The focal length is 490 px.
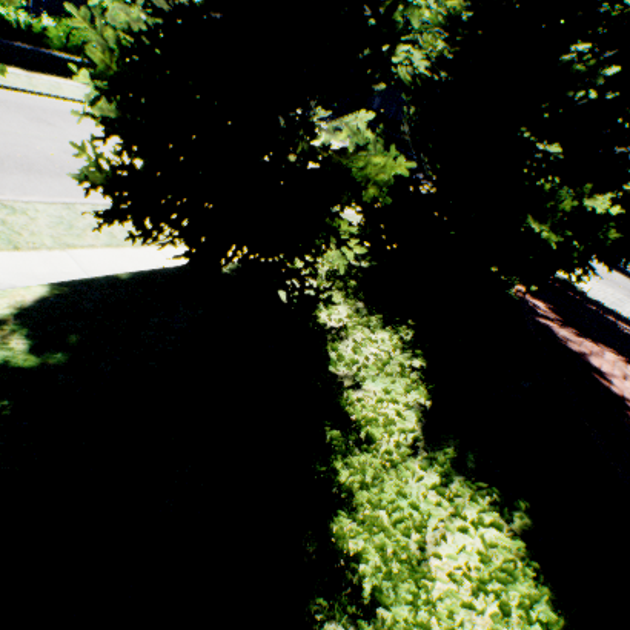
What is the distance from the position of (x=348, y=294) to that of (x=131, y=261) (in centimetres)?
400

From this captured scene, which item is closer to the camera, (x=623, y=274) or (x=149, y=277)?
(x=149, y=277)

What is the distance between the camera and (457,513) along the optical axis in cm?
424

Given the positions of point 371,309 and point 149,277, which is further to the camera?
point 371,309

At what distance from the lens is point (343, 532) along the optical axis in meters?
3.73

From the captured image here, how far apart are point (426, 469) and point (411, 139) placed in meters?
7.56

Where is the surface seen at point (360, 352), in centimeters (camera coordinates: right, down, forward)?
(59, 52, 649)

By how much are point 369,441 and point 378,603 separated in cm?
177

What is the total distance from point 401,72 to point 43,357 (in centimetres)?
773

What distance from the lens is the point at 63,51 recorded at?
2035 cm

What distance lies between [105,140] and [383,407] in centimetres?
440

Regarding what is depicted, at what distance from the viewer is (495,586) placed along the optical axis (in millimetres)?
3715

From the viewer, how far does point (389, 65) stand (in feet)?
18.0

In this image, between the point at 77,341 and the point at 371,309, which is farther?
the point at 371,309

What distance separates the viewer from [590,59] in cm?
933

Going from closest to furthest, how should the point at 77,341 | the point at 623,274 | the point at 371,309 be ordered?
the point at 77,341 < the point at 371,309 < the point at 623,274

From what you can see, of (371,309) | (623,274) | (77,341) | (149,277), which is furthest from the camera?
(623,274)

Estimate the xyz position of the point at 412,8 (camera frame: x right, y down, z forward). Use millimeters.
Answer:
(960, -3030, 5191)

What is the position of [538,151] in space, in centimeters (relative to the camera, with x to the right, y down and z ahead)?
(407, -295, 942)

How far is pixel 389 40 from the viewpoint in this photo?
194 inches

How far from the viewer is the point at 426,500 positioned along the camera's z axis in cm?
429

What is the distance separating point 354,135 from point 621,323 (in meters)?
10.3

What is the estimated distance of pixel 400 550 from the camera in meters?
3.78
